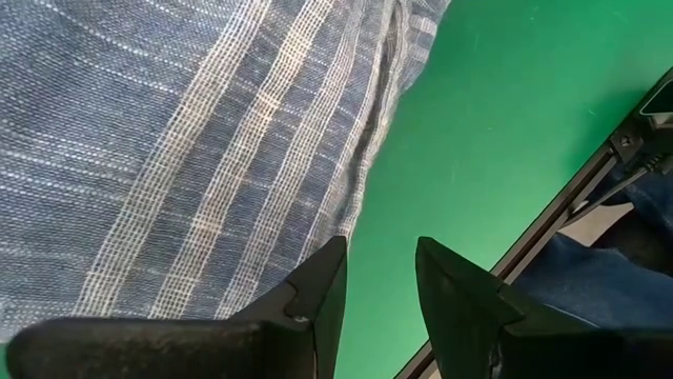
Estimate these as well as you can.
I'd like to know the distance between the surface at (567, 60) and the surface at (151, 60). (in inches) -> ~10.3 inches
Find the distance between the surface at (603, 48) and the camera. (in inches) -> ~9.6 inches
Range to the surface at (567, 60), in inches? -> ~9.3 inches
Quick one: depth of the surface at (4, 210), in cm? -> ~8.1 centimetres
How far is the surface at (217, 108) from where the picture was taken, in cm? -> ~10.1 centimetres
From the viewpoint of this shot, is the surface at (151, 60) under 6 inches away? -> yes
